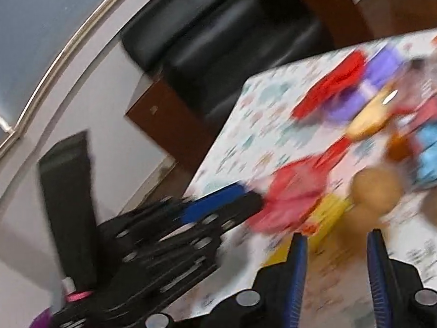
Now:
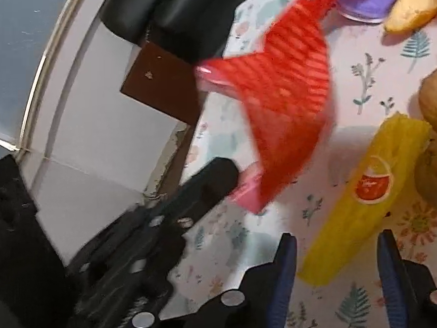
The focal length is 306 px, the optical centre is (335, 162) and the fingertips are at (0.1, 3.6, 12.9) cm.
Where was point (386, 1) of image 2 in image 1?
[352, 113]
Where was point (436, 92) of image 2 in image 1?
[358, 182]
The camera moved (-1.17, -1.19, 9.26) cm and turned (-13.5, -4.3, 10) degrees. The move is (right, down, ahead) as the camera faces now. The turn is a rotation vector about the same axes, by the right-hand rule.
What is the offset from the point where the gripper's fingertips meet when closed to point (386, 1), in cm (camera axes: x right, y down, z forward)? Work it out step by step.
Match in image 1: (352, 113)
Lens distortion: too large to triangulate
Depth ≈ 18.6 cm
Right of the camera ≈ 3.5 cm
Down from the camera ≈ -11.0 cm
From the fingertips = (right, down, depth) − fingertips = (3.5, -11.0, 18.6) − (0.1, 3.6, 12.9) = (3.4, -14.6, 5.7) cm
Between the fingers? no
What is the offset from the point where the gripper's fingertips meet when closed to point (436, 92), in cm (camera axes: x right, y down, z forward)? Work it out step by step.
Match in image 1: (358, 182)
Lens distortion: too large to triangulate
Depth ≈ 12.2 cm
Right of the camera ≈ 4.2 cm
Down from the camera ≈ -2.9 cm
From the fingertips = (right, down, depth) − fingertips = (4.2, -2.9, 12.2) − (0.1, 3.6, 12.9) = (4.1, -6.5, -0.7) cm
Between the fingers? no
